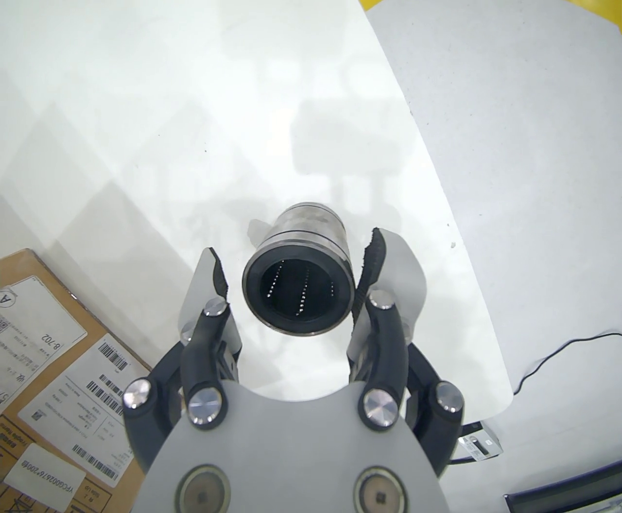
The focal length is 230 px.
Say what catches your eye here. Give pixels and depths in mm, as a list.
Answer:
- table [145,96]: 138 mm

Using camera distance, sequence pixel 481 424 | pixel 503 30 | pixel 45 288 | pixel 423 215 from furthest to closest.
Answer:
1. pixel 481 424
2. pixel 503 30
3. pixel 45 288
4. pixel 423 215

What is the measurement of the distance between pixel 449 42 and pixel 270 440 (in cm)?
85.3

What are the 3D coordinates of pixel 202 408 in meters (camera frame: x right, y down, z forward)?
(-0.024, 0.040, 0.055)

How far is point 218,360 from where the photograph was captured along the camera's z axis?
0.074 meters

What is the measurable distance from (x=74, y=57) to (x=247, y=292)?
0.623 ft

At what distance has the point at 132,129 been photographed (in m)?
0.148

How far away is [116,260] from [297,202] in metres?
0.170

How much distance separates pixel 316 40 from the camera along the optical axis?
114 millimetres

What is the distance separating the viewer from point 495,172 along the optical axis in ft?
2.116

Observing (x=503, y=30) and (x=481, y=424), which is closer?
(x=503, y=30)

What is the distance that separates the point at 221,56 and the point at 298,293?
0.447 feet

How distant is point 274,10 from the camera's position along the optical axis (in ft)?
0.363

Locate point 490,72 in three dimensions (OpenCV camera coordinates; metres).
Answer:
(0.503, -0.464, 0.552)

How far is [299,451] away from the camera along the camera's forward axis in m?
0.049

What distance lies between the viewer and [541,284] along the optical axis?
736mm

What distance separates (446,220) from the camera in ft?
0.474

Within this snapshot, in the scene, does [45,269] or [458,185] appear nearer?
[45,269]
